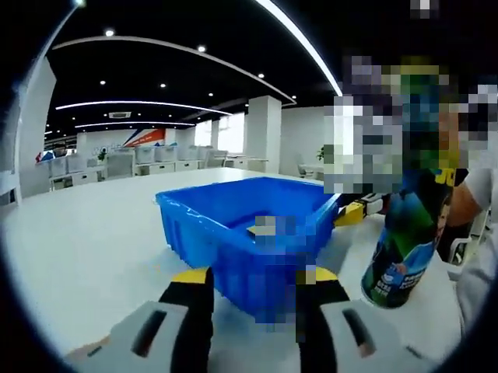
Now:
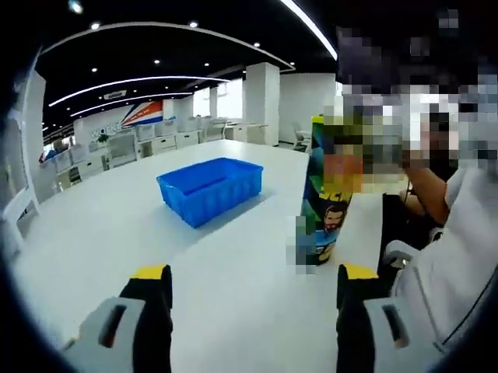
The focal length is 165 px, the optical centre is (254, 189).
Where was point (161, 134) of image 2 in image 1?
[160, 159]
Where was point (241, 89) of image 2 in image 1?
[243, 123]
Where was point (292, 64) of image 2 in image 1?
[294, 98]
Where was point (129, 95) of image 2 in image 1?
[133, 118]
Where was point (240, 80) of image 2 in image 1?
[242, 114]
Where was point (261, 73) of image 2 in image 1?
[263, 106]
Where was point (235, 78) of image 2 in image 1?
[237, 111]
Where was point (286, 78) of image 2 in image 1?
[287, 113]
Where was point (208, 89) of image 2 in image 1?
[210, 122]
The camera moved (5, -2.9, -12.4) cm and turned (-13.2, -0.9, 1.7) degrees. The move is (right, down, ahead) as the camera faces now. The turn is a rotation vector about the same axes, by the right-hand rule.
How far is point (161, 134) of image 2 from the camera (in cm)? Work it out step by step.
In image 1: (160, 159)
Lens distortion: too large to triangulate
Estimated depth ≈ 204.5 cm
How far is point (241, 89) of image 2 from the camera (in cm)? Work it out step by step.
In image 1: (243, 123)
Lens distortion: too large to triangulate
Estimated depth ≈ 467.9 cm
